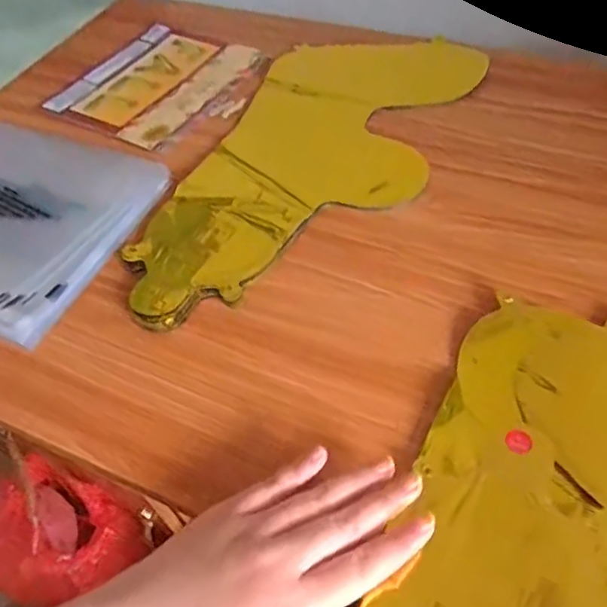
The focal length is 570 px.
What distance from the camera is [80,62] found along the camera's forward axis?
67.9 cm

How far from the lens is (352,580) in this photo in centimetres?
27.9

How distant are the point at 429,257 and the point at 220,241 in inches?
6.46

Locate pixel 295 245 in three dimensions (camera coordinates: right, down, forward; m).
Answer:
(-0.006, -0.045, 0.448)

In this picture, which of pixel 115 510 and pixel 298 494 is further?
pixel 115 510

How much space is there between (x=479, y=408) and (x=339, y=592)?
5.49 inches

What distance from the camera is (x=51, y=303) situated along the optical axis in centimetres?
42.9

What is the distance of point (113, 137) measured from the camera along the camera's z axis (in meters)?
0.544

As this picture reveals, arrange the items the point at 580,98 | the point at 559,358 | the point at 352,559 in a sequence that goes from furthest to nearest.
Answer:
the point at 580,98 > the point at 559,358 > the point at 352,559

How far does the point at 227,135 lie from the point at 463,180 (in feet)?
0.737

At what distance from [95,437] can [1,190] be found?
0.873 ft

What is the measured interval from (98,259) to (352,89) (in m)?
0.300

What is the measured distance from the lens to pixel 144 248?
451 mm

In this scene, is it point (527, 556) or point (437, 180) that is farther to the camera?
point (437, 180)

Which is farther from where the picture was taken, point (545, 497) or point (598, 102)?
point (598, 102)

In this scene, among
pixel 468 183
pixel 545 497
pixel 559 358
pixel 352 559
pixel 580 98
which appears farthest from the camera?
pixel 580 98

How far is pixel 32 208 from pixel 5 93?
0.199m

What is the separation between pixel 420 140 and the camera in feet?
1.702

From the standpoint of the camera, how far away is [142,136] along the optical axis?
1.786 ft

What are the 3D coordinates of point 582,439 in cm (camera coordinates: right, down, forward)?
(16.4, 8.0, 33.5)

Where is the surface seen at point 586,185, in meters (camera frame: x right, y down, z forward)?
(0.233, -0.097, 0.470)

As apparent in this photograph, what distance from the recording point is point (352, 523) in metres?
0.294

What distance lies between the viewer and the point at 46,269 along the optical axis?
441mm
